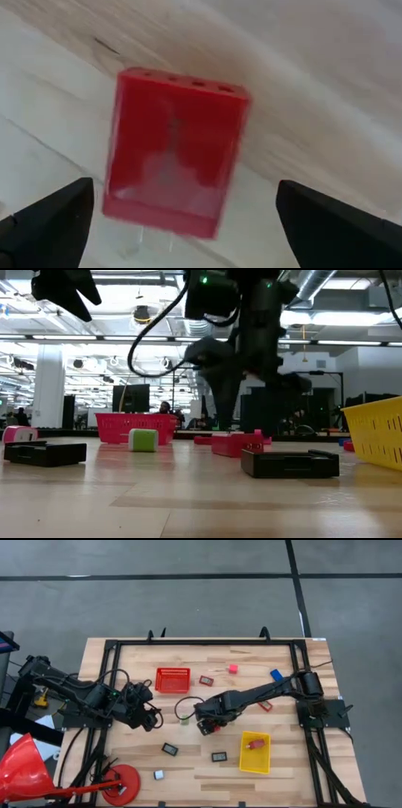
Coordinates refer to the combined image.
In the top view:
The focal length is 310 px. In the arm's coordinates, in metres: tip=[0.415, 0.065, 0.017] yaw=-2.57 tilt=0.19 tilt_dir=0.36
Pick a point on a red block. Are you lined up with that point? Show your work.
Red block: pixel (172, 152)
Spot straight below the gripper: (188, 192)
Offset right in the image ≈ -0.007 m
Offset up in the image ≈ 0.015 m
Image right, in the arm's axes = (cos(yaw), sin(yaw)) = (cos(-2.57), sin(-2.57)) = (-0.841, -0.541)
Image up, in the arm's axes = (-sin(yaw), cos(yaw)) = (0.541, -0.841)
Move = offset right × image right + offset up × image up = -0.007 × (-0.841, -0.541) + 0.015 × (0.541, -0.841) = (0.014, -0.009) m
Goal = tip + move = (0.415, 0.065) + (0.014, -0.009) = (0.429, 0.056) m
Length of the move = √(0.014² + (-0.009)²) = 0.017 m
Lined up (within 0.02 m)? 0.017 < 0.02, so yes
